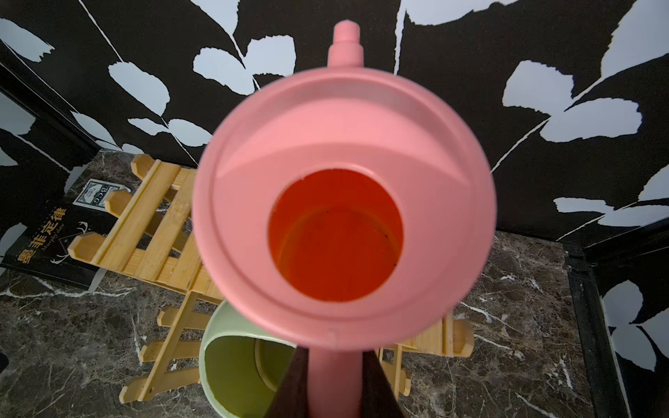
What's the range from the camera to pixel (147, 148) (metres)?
0.577 metres.
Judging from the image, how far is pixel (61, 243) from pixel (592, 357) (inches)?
They're about 41.2 inches apart.
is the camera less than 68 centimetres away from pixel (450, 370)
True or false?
true
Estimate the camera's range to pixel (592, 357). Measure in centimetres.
Depth: 41.4 centimetres.
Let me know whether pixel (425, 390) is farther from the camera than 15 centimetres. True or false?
true
